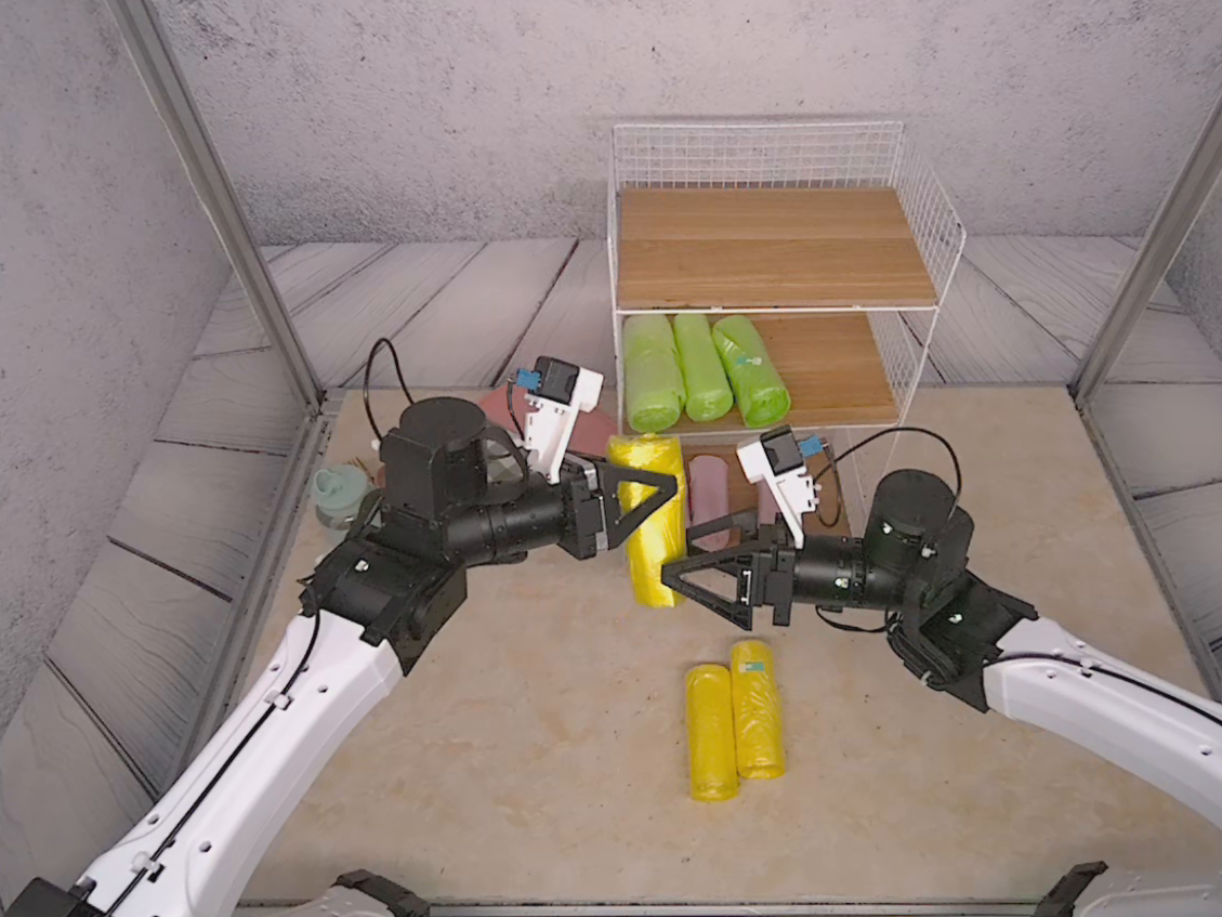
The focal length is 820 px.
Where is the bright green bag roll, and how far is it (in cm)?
(763, 401), 83.9 cm
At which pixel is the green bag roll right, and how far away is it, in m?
(708, 396), 0.840 m
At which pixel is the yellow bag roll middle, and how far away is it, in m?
(711, 730), 0.856 m
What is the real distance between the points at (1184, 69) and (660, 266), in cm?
65.6
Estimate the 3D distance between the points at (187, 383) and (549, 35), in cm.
57.2
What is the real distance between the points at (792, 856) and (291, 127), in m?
0.98
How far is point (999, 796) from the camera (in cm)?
85.3
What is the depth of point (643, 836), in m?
0.83
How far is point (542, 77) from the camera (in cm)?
92.7
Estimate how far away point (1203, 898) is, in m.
0.53
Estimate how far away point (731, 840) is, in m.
0.83
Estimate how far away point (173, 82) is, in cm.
89.8
